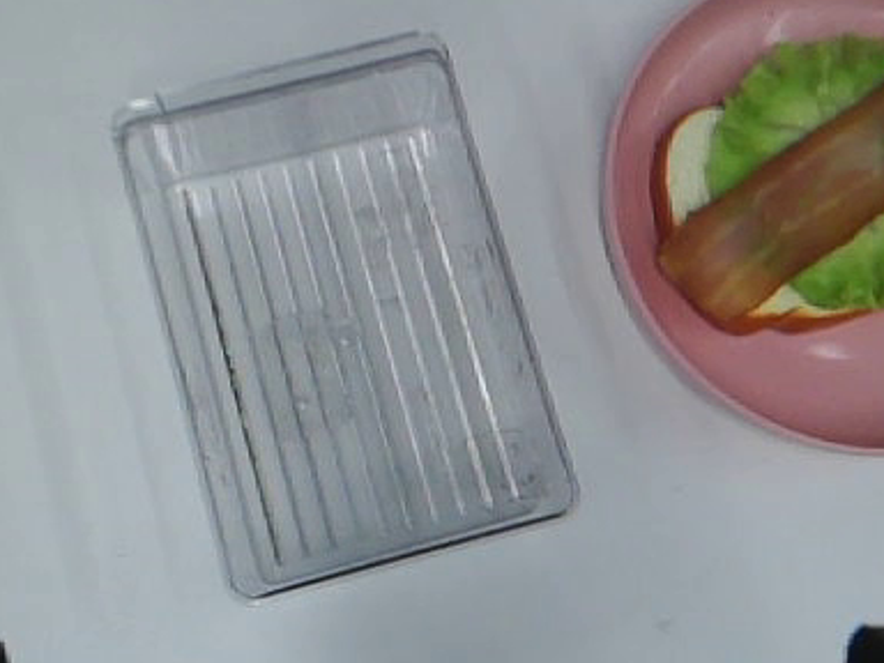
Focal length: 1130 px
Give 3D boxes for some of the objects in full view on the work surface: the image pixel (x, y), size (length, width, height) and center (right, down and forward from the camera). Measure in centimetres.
1. clear plastic tray: [360, 378]; [18.9, 14.3, 4.7]; [-3.7, -0.6, 44.9] cm

